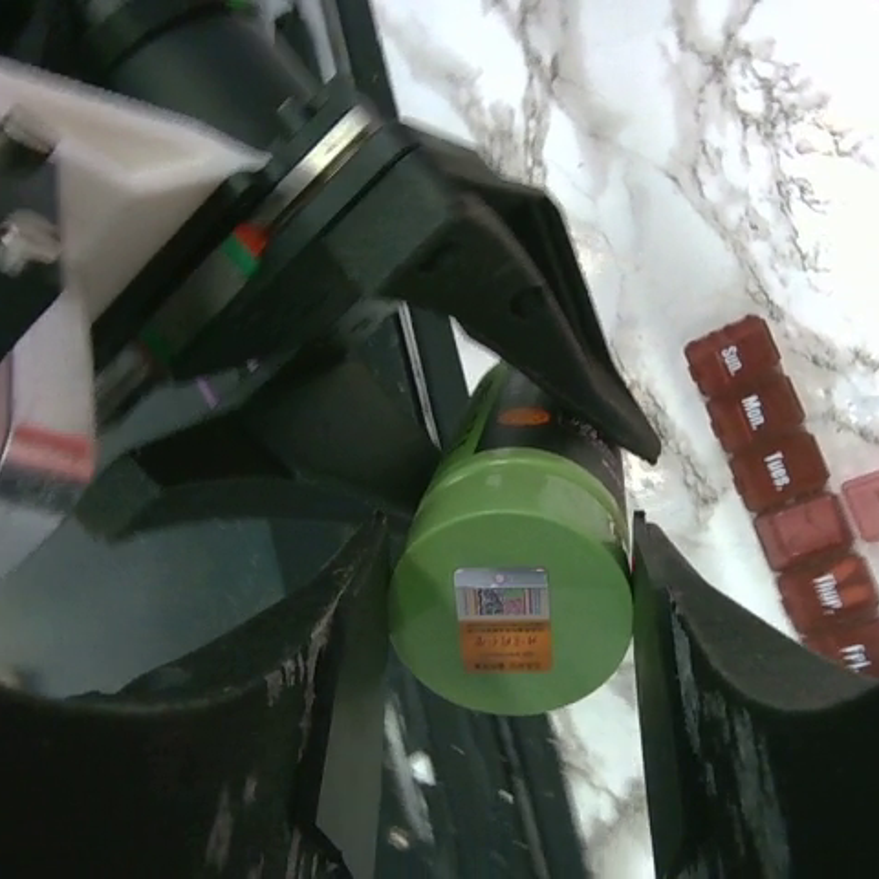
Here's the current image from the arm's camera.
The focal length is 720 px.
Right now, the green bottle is 16 mm from the gripper tips.
